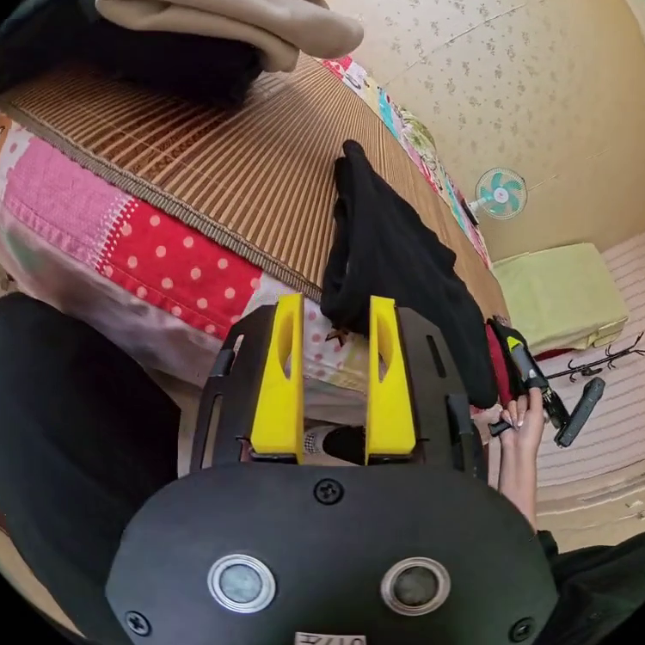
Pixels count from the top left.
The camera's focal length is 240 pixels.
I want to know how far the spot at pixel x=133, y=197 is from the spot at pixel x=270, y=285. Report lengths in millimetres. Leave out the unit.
127
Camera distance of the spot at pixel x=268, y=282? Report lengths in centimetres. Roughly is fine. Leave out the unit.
19
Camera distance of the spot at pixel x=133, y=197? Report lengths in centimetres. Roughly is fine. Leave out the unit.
13
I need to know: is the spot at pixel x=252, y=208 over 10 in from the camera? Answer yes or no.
no
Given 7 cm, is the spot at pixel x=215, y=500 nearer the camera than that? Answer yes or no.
yes
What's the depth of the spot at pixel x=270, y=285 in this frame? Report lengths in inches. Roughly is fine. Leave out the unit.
8
